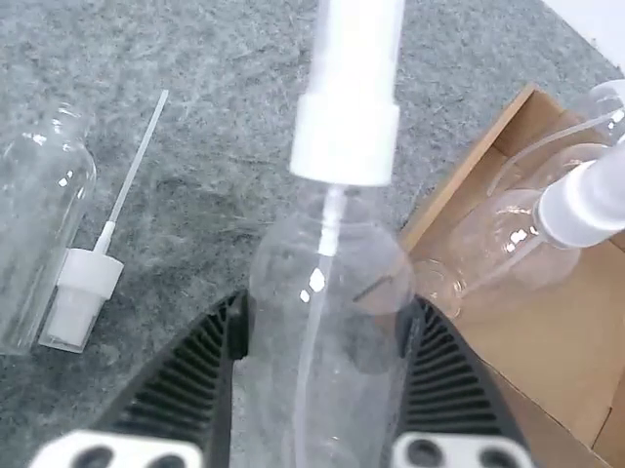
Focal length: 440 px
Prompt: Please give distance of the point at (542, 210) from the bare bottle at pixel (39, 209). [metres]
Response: 0.213 m

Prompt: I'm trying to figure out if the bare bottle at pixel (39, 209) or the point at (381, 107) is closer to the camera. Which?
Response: the point at (381, 107)

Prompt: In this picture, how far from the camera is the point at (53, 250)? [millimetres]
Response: 200 mm

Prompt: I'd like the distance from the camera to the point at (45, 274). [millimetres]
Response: 192 mm

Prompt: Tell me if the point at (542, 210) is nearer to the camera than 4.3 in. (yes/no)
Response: no

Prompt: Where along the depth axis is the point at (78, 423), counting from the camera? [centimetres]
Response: 18.0 cm

